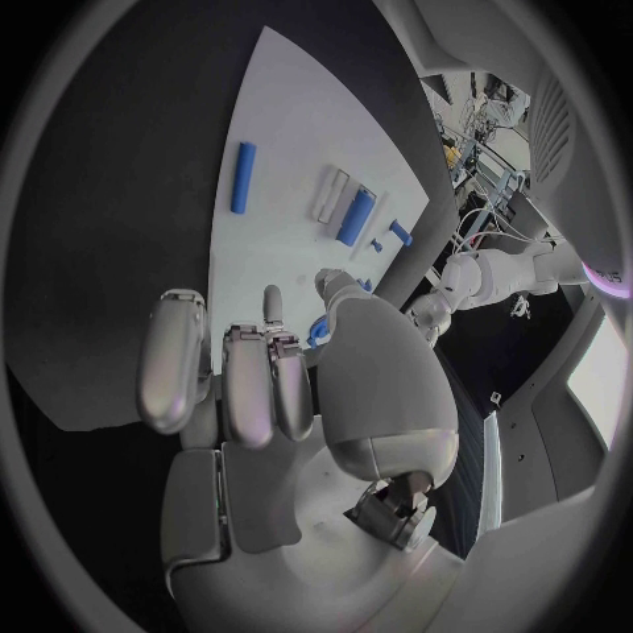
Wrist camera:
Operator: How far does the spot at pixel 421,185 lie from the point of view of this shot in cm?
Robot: 27 cm
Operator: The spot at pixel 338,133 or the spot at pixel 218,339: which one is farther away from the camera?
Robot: the spot at pixel 218,339
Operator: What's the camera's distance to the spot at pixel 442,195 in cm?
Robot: 33 cm
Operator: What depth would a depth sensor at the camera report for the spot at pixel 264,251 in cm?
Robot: 20 cm
